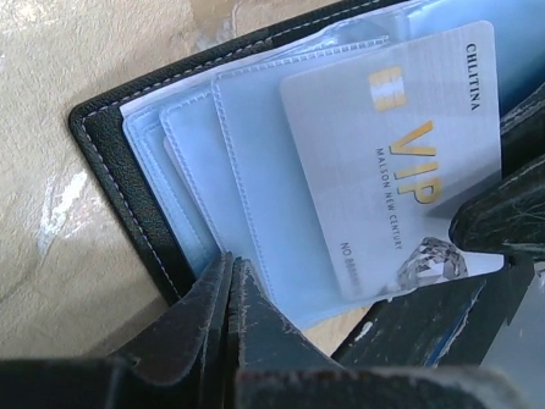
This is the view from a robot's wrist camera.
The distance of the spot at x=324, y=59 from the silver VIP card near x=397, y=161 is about thirty-five millimetres.
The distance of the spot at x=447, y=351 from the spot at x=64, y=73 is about two hundred fifty-seven millimetres.
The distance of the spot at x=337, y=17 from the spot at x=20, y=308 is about one hundred ten millimetres.
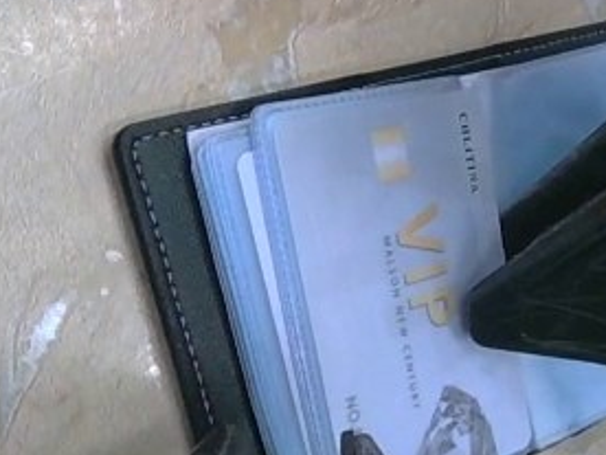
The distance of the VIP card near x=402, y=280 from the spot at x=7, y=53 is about ninety millimetres.
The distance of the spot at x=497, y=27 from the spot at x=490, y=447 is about one hundred four millimetres.
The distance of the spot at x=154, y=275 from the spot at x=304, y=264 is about thirty millimetres.
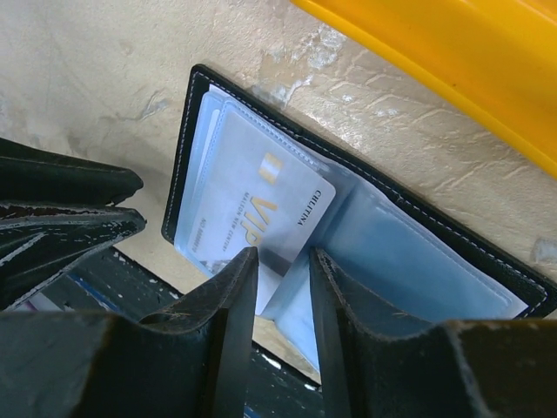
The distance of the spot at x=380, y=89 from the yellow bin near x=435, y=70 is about forty-three millimetres.
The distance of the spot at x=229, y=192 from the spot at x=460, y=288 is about ninety-eight millimetres.
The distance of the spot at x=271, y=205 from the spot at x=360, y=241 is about thirty-eight millimetres.
